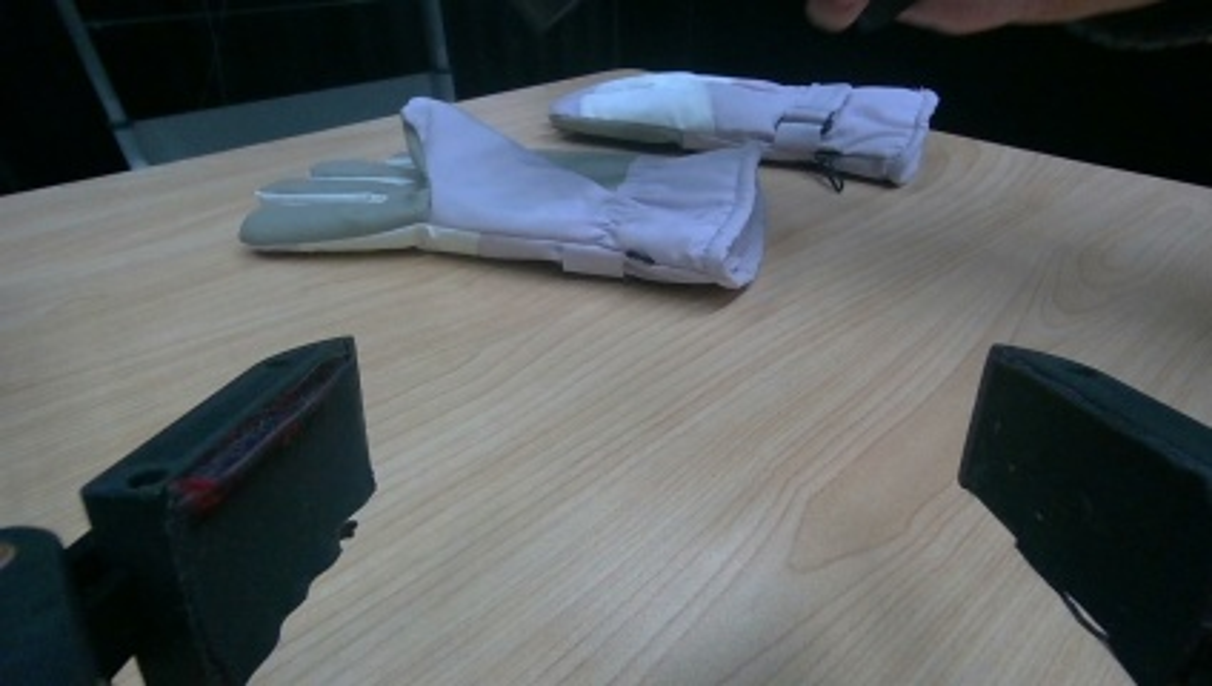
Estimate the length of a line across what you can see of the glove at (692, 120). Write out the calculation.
Actual size ≈ 23.6 cm
Edge pixels: (550, 111), (923, 137)
Apparent size = √((923 − 550)² + (137 − 111)²) = 374 px
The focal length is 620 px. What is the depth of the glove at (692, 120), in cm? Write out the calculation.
Distance from the camera = focal length × actual size ÷ apparent size = 620 × 23.6 ÷ 374 = 39.1 cm
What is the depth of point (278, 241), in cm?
29.2
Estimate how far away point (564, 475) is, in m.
0.18
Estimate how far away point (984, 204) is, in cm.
33.0
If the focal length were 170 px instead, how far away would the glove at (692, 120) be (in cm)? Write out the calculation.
Distance from the camera = focal length × actual size ÷ apparent size = 170 × 23.6 ÷ 374 = 10.7 cm
